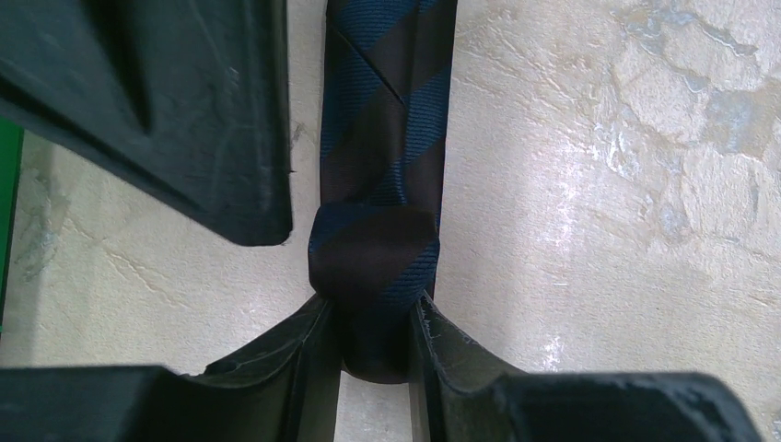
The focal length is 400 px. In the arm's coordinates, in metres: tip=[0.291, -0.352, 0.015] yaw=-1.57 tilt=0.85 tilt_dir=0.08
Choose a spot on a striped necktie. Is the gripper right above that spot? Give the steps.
Striped necktie: at (389, 36)
Where the gripper would land: (375, 288)
Offset right in the image ≈ 0.006 m
Offset up in the image ≈ 0.088 m
Image right, in the arm's axes = (cos(yaw), sin(yaw)) = (cos(-1.57), sin(-1.57)) = (0.001, -1.000)
Image up, in the arm's axes = (-sin(yaw), cos(yaw)) = (1.000, 0.001)
Move = offset right × image right + offset up × image up = 0.006 × (0.001, -1.000) + 0.088 × (1.000, 0.001) = (0.088, -0.006) m
Goal = tip + move = (0.291, -0.352) + (0.088, -0.006) = (0.379, -0.358) m
Length of the move = √(0.088² + (-0.006)²) = 0.088 m
Lined up (within 0.02 m)? 0.088 ≥ 0.02, so no
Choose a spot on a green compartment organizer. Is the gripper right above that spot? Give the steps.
Green compartment organizer: at (9, 168)
Where the gripper would land: (375, 288)
Offset right in the image ≈ -0.150 m
Offset up in the image ≈ 0.046 m
Image right, in the arm's axes = (cos(yaw), sin(yaw)) = (cos(-1.57), sin(-1.57)) = (0.001, -1.000)
Image up, in the arm's axes = (-sin(yaw), cos(yaw)) = (1.000, 0.001)
Move = offset right × image right + offset up × image up = -0.150 × (0.001, -1.000) + 0.046 × (1.000, 0.001) = (0.046, 0.150) m
Goal = tip + move = (0.291, -0.352) + (0.046, 0.150) = (0.337, -0.202) m
Length of the move = √(0.046² + 0.150²) = 0.157 m
Lined up (within 0.02 m)? 0.157 ≥ 0.02, so no
